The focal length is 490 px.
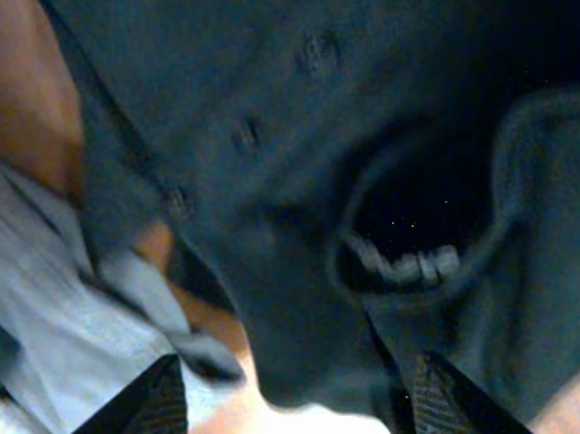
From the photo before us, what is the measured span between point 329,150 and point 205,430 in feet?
0.666

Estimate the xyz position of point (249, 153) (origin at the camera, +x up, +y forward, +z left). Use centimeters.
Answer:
(2.1, 16.4, 1.4)

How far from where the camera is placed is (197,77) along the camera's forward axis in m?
0.156

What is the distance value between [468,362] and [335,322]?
50 millimetres

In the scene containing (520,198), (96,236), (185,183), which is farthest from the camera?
(96,236)

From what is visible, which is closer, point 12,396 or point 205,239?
point 205,239

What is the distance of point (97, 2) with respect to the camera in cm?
15.2

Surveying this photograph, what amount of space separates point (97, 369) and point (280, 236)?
96 millimetres

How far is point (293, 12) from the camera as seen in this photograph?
0.139 meters

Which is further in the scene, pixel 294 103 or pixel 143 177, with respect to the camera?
pixel 143 177

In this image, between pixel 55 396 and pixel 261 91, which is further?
pixel 55 396

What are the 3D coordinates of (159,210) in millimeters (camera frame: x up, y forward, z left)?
(2, 181, 47)

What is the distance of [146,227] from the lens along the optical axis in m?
0.190

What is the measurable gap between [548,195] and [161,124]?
125 mm

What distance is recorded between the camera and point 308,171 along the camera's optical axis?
16.7 cm

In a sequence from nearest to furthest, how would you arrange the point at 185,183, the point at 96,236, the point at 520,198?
the point at 520,198
the point at 185,183
the point at 96,236

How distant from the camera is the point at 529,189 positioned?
149 mm

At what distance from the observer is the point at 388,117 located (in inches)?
5.92

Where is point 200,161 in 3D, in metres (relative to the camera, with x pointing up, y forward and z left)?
(0.019, 0.168, 0.030)

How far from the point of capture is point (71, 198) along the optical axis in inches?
8.69

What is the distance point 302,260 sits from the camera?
183 mm

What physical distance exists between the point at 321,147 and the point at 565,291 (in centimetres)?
9.5

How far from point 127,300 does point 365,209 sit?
0.353ft
